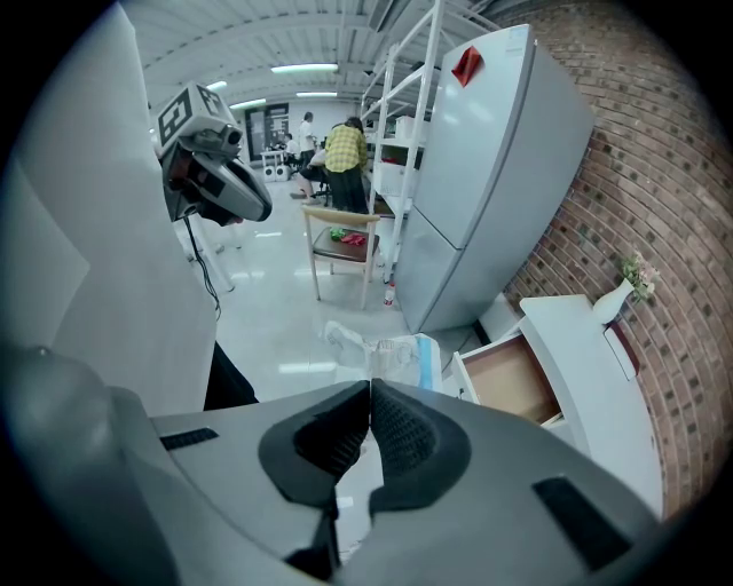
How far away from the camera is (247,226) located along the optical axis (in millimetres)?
2067

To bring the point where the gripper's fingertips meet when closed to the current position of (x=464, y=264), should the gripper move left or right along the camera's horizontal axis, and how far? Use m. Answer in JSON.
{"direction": "right", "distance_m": 0.468}

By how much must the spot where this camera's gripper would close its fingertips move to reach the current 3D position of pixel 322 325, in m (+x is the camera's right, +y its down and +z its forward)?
(-0.322, 0.191, 1.110)

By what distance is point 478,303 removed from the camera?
3.634 feet

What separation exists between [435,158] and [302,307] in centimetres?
131.2

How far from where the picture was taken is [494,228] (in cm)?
62.6

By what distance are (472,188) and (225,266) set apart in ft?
6.968

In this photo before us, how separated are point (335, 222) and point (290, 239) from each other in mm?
1375

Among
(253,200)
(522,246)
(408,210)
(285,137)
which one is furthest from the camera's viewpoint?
(285,137)

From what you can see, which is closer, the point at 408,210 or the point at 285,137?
the point at 408,210

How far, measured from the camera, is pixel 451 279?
32.45 inches

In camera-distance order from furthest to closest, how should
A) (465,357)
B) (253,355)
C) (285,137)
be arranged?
(285,137), (253,355), (465,357)

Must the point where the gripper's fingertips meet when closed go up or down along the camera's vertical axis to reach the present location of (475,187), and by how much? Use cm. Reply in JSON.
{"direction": "up", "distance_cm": 44.8}

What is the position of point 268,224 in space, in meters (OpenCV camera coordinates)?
(-1.370, -0.926, 2.115)

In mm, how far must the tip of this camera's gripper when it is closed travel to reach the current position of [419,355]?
68

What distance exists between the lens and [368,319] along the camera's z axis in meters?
1.300

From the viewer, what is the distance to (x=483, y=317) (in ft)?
4.157

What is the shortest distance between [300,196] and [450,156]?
9.880 feet

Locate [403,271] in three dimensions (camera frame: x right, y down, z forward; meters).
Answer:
(0.270, -0.151, 1.285)

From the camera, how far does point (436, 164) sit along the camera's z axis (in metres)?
0.734

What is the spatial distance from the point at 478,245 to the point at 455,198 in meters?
0.230

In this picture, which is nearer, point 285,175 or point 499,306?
point 499,306

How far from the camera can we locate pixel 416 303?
1112 mm

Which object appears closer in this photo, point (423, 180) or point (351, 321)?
point (423, 180)

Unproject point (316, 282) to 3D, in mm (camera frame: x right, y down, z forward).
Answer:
(-376, -72, 1239)

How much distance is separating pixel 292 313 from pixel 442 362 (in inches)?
45.85

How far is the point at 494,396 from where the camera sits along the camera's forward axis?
19.14 inches
